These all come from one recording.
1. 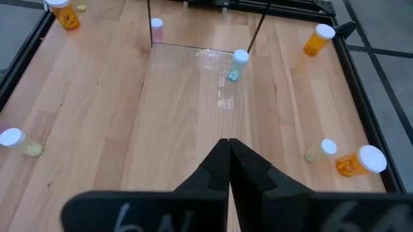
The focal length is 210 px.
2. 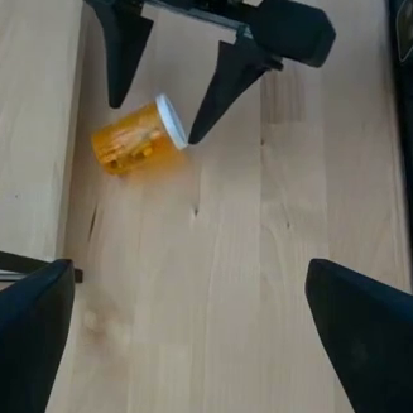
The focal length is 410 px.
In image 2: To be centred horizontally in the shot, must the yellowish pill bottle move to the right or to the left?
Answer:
Right.
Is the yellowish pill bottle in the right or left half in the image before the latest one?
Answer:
Right.
